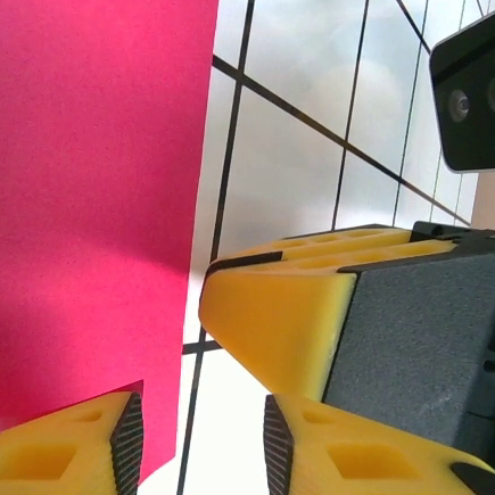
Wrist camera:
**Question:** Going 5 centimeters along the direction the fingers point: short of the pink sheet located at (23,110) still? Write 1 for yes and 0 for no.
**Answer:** 0

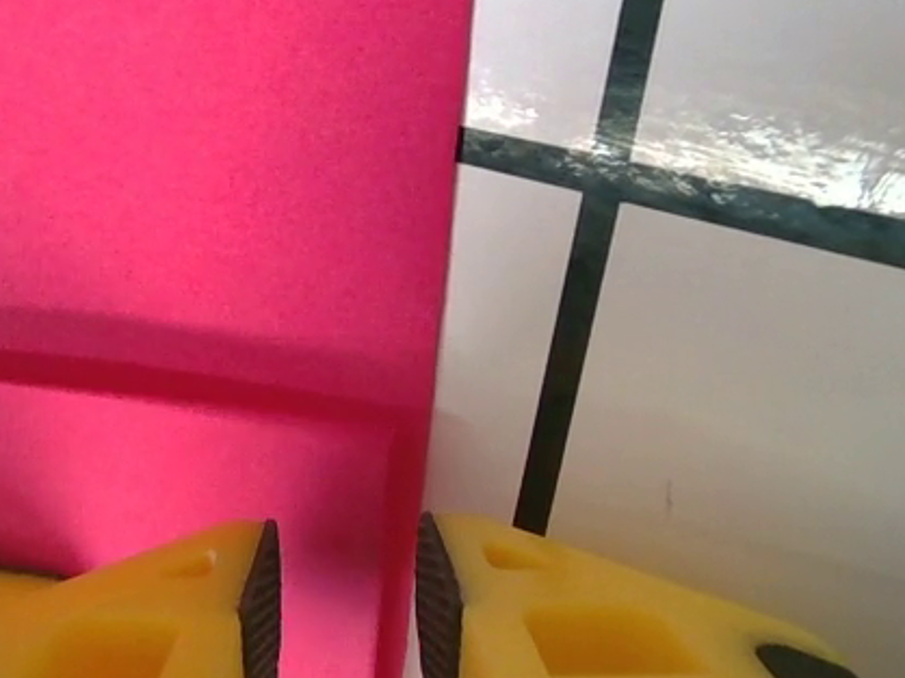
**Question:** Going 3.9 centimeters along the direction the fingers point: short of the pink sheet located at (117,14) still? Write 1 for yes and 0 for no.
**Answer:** 1

